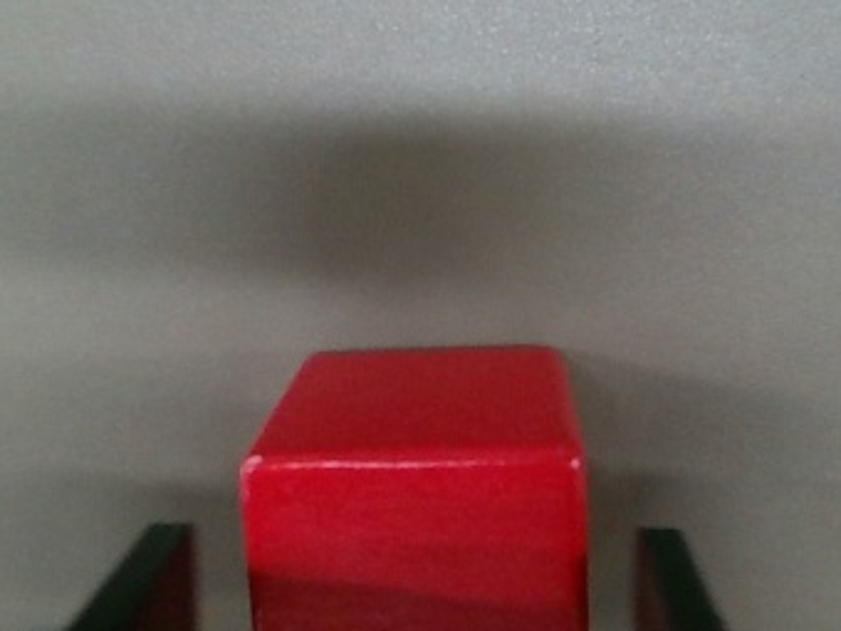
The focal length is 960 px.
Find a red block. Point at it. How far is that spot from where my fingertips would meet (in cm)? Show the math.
Where the fingertips would meet: at (415, 566), depth ≈ 16.4 cm
Red block: at (414, 496), depth ≈ 14.0 cm
Ahead = object depth - fingertip depth = 14.0 - 16.4 = -2.4 cm
Right of the fingertips ≈ 0.1 cm
Down from the fingertips ≈ -1.9 cm
Distance = √(ahead² + right² + down²) = √((-2.4)² + 0.1² + (-1.9)²) = 3.1 cm
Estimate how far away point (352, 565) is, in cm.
14.2
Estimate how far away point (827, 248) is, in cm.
17.8
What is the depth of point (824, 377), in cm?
18.2
